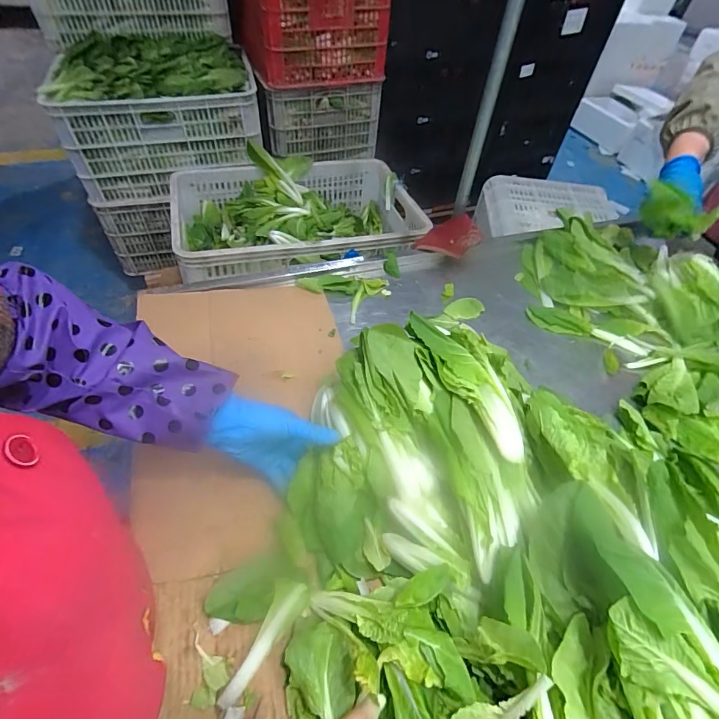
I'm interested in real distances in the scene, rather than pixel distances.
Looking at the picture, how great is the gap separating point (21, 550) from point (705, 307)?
2.903 ft

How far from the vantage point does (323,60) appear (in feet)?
3.956

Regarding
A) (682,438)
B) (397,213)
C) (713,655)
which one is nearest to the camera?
(713,655)

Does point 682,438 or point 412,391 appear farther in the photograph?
point 682,438

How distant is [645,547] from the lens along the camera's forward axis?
0.328m

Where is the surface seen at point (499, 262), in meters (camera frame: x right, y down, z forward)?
(0.261, -0.180, 0.771)

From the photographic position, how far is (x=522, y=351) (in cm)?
65.0

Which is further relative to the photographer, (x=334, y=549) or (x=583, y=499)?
(x=334, y=549)

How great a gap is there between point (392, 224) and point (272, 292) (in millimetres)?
621

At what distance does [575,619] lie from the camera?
1.129 feet

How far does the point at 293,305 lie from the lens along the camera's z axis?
672mm

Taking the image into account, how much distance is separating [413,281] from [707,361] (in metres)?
0.448

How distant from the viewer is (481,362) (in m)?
0.503

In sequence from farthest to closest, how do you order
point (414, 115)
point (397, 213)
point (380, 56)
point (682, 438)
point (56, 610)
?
point (414, 115), point (380, 56), point (397, 213), point (682, 438), point (56, 610)

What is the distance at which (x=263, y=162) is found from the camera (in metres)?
1.068

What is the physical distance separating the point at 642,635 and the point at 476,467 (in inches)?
7.03

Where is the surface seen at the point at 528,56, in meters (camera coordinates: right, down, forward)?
(0.653, -1.169, 1.589)

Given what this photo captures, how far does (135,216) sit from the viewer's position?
1368 mm

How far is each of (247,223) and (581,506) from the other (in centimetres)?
99.2

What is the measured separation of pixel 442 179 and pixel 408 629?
178.4 centimetres

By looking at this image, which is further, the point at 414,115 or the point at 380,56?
the point at 414,115

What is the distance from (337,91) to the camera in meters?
1.304

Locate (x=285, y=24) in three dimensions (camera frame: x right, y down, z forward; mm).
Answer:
(-201, -906, 1114)
